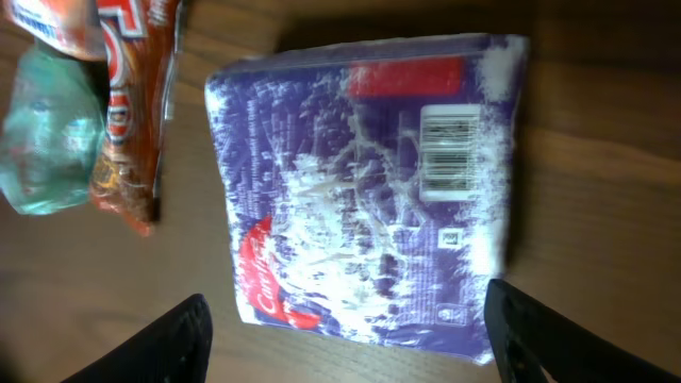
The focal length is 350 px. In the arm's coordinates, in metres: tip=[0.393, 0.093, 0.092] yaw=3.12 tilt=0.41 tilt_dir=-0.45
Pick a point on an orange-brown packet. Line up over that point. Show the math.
Orange-brown packet: pixel (140, 21)
Where the gripper would land: (378, 252)
Offset right in the image ≈ -0.127 m
Offset up in the image ≈ 0.093 m
Image right, in the arm's axes = (cos(yaw), sin(yaw)) = (cos(3.12), sin(3.12)) = (-1.000, 0.022)
Image up, in the arm's axes = (-sin(yaw), cos(yaw)) = (-0.022, -1.000)
Move = offset right × image right + offset up × image up = -0.127 × (-1.000, 0.022) + 0.093 × (-0.022, -1.000) = (0.125, -0.096) m
Goal = tip + move = (0.393, 0.093) + (0.125, -0.096) = (0.518, -0.003) m
Distance to move = √(0.125² + (-0.096)²) = 0.158 m
Already lined up (within 0.02 m)? 0.158 ≥ 0.02, so no
